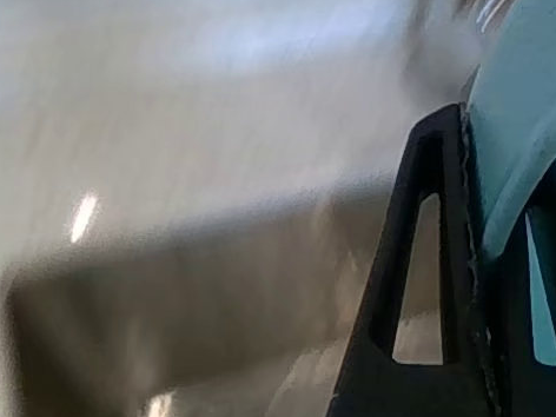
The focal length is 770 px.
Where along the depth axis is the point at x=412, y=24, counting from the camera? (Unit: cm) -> 45.7 centimeters.
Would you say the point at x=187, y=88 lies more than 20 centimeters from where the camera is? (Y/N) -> Y.
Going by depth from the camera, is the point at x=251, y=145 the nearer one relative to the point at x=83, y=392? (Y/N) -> N.
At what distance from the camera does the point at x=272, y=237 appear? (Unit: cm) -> 40.8 centimeters.
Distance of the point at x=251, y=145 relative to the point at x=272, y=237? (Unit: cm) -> 5.6 centimeters.
